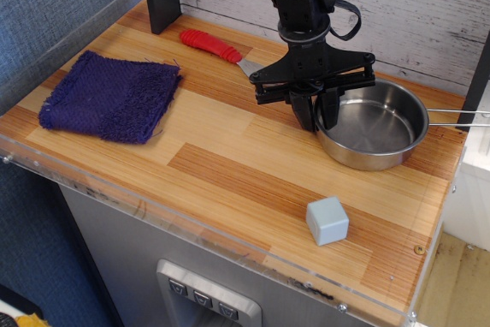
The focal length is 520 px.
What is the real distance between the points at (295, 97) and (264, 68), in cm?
3.5
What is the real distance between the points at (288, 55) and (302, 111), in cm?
4.9
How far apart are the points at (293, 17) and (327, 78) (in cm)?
7.3
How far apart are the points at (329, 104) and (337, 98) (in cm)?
1.0
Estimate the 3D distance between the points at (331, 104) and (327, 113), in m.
0.012
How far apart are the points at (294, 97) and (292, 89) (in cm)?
0.8
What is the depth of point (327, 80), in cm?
43.1
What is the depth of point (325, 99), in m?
0.434
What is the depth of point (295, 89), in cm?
43.3
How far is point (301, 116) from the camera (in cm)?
44.9
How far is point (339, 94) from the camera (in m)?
0.431
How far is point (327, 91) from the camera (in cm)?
43.0
